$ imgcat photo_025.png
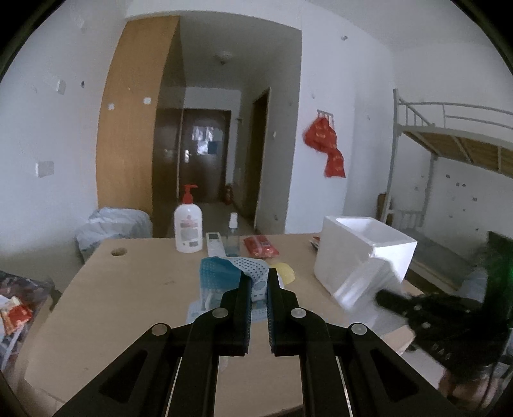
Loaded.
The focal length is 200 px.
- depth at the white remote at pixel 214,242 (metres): 0.60
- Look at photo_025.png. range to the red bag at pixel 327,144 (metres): 1.66
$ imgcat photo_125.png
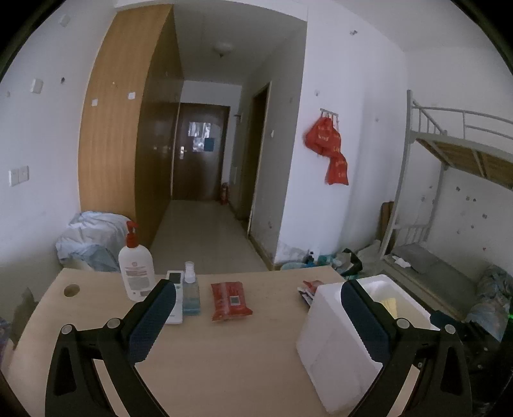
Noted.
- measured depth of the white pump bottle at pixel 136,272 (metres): 0.35
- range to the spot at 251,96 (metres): 2.71
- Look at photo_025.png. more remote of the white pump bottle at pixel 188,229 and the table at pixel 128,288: white pump bottle
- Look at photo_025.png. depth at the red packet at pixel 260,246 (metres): 0.57
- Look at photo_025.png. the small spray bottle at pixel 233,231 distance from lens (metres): 0.54
